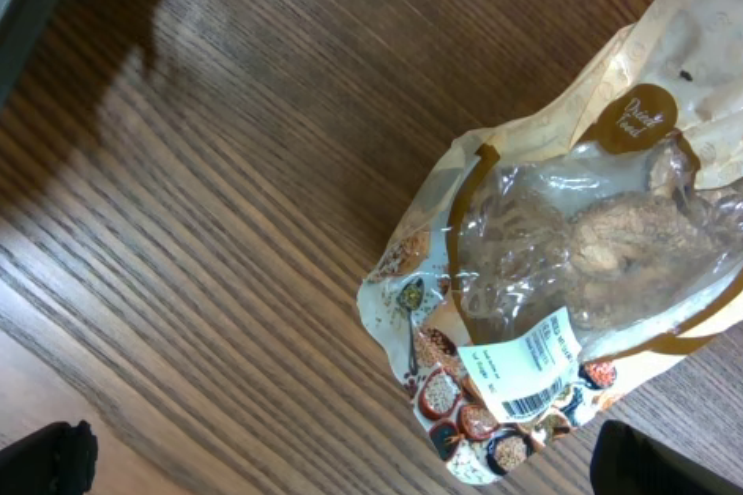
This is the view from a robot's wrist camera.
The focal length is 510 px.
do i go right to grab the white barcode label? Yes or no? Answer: yes
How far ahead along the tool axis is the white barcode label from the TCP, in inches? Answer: 2.8 inches
